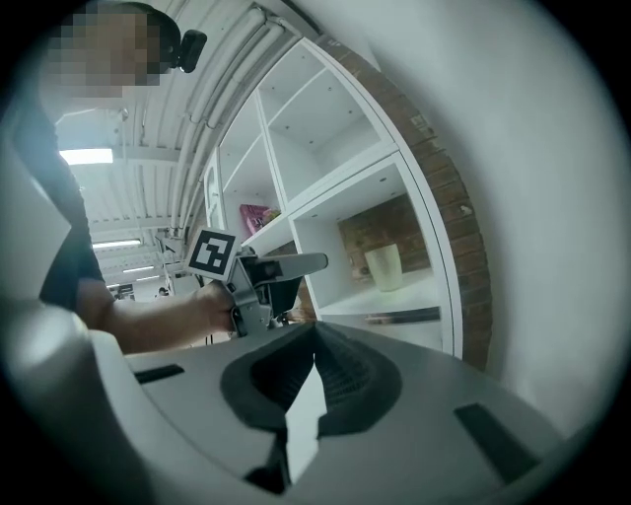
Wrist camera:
Q1. The point at [442, 167] or the point at [443, 267]: which one is nearer the camera?
A1. the point at [443, 267]

Q2. The point at [404, 284] or the point at [286, 196]: which one is nearer the camera?
A2. the point at [404, 284]

Q3. The point at [251, 283] or the point at [266, 247]: which one is nearer the camera?
A3. the point at [251, 283]

Q4. depth from camera for the point at [383, 314]
A4. around 54.5 cm

